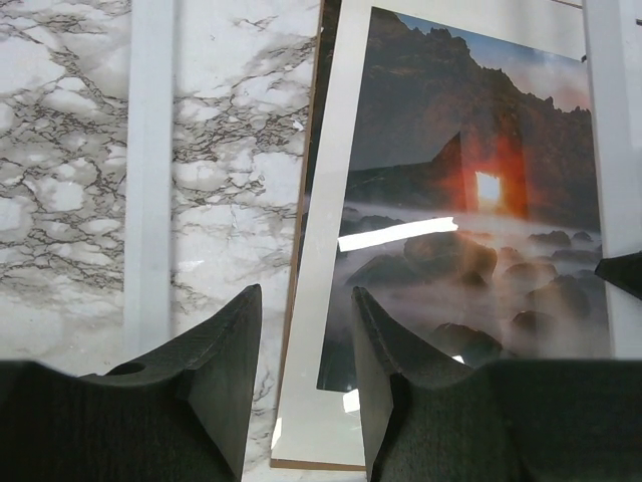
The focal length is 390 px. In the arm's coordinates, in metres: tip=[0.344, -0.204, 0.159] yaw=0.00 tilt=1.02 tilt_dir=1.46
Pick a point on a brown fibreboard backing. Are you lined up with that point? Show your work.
Brown fibreboard backing: at (308, 162)
Going straight down, the gripper lands at: (281, 297)
Offset right in the image ≈ 0.019 m
Offset up in the image ≈ 0.102 m
Image right, in the arm's axes = (cos(yaw), sin(yaw)) = (cos(0.00), sin(0.00)) = (1.000, 0.000)
Image up, in the arm's axes = (-sin(yaw), cos(yaw)) = (0.000, 1.000)
Move = offset right × image right + offset up × image up = 0.019 × (1.000, 0.000) + 0.102 × (0.000, 1.000) = (0.019, 0.102) m
Target = tip + move = (0.344, -0.204) + (0.019, 0.102) = (0.363, -0.102) m
Length of the move = √(0.019² + 0.102²) = 0.104 m
Lined up (within 0.02 m)? 0.104 ≥ 0.02, so no
